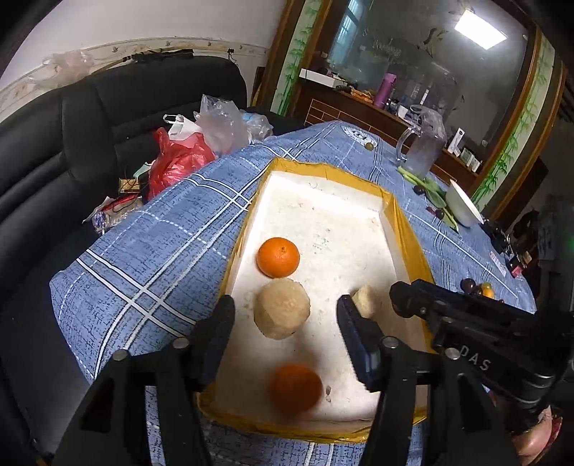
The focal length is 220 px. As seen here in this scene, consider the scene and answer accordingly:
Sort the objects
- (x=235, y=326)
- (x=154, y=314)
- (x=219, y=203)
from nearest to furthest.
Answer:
(x=154, y=314), (x=235, y=326), (x=219, y=203)

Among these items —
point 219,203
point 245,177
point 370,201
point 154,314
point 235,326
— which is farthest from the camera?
point 370,201

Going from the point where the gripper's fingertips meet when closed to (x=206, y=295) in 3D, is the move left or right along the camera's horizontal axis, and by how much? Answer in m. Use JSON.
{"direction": "left", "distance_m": 0.062}

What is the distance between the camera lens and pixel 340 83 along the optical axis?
3.227 feet

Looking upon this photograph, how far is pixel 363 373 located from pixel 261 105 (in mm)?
1667

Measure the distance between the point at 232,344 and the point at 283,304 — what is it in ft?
0.157

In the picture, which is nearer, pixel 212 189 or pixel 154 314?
pixel 154 314

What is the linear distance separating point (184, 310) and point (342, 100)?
50.64 inches

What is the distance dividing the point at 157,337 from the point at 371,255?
24.0 centimetres

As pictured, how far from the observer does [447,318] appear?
0.087 m

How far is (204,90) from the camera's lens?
834mm

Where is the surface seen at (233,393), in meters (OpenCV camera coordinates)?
(-0.035, 0.101, 0.118)

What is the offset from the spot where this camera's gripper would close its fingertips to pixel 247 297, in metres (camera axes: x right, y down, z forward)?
(-0.030, 0.010, 0.041)

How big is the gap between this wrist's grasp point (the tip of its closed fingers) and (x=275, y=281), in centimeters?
2.7

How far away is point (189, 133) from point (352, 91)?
0.910m

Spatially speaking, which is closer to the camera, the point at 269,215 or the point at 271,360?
the point at 271,360

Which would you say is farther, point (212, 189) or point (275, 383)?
point (212, 189)

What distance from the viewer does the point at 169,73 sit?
636mm

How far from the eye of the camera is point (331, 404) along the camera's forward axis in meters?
0.128

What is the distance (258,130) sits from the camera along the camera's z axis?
0.901m

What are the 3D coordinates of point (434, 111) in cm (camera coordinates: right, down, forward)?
(83.1, -72.6, 86.3)

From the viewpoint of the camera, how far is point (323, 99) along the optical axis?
108.1cm

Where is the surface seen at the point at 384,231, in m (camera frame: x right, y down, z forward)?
(0.142, -0.014, 0.298)

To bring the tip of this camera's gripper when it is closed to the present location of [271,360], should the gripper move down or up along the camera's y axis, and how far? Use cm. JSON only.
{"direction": "down", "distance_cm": 5.1}

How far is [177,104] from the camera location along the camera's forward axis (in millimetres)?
735

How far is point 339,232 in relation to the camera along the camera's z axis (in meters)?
0.266
